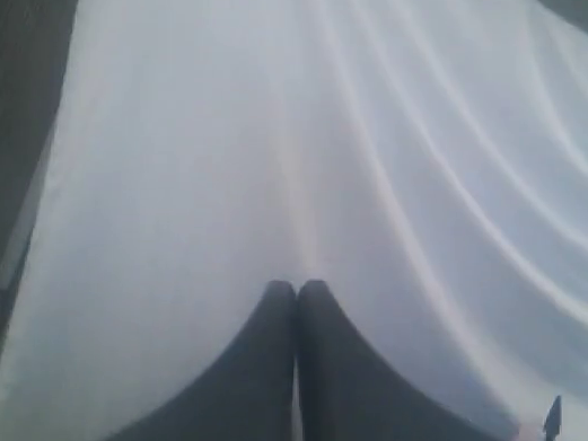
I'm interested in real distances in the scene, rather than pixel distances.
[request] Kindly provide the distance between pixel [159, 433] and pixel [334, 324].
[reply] 3.9 centimetres.
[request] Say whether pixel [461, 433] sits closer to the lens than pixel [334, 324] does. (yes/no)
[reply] Yes.
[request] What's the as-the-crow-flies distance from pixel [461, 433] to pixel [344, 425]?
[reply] 1.2 centimetres.
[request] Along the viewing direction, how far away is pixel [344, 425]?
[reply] 6.3 centimetres.
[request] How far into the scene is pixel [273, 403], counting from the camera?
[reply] 7.0 centimetres.
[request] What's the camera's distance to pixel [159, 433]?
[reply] 6.1 centimetres.
